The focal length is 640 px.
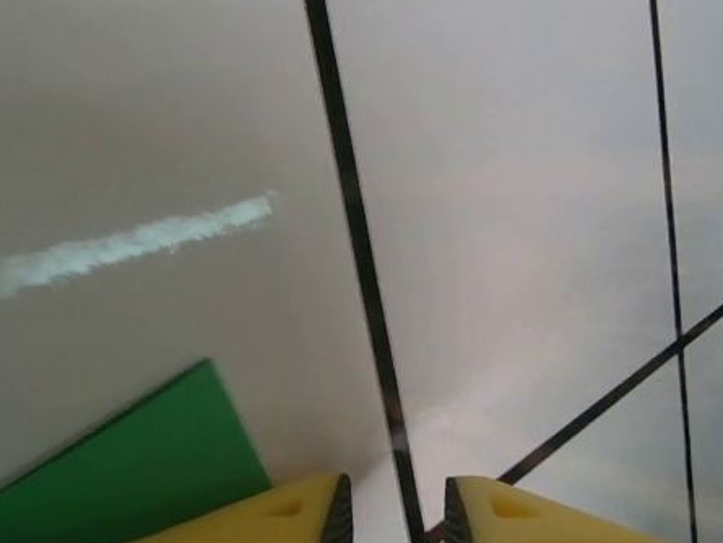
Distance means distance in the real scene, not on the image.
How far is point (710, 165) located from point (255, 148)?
0.143 metres

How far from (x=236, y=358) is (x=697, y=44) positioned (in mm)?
151

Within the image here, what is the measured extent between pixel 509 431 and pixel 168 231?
7.9cm

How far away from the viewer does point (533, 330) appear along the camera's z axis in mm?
128

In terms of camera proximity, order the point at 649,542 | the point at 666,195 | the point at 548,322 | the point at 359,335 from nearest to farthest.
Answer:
the point at 649,542, the point at 359,335, the point at 548,322, the point at 666,195

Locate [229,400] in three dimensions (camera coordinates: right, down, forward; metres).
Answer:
(-0.017, 0.017, 0.086)

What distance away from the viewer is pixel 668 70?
0.157 m

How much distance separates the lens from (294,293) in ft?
0.302

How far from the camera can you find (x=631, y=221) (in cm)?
15.0

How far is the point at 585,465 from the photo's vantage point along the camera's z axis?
14.3 centimetres

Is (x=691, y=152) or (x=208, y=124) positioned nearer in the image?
(x=208, y=124)

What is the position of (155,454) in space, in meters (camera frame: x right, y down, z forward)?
(-0.025, 0.023, 0.080)

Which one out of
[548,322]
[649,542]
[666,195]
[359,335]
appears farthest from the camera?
[666,195]

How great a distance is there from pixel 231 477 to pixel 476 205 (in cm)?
6.2

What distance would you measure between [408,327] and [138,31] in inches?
2.32

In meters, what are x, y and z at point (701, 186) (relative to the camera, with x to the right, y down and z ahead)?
(0.094, -0.023, 0.172)

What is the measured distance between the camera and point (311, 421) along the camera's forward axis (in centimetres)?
9.5

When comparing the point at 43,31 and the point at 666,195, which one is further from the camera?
the point at 666,195

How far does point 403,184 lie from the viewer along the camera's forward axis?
10.4 centimetres

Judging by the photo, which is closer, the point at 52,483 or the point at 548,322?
the point at 52,483

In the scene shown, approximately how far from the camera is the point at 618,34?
14.1 cm

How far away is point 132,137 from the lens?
7.7cm

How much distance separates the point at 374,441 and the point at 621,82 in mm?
99
